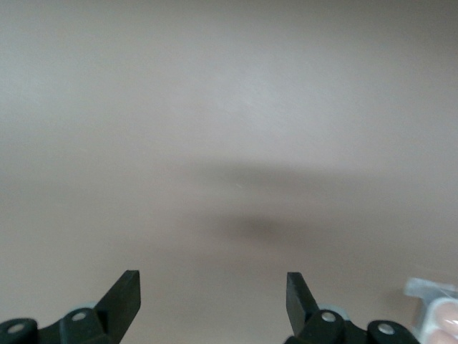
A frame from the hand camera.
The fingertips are 28.7 centimeters off the table.
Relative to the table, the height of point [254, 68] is 0.0 centimeters.
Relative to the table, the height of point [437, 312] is 2.8 centimeters.
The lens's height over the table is 43.7 centimeters.
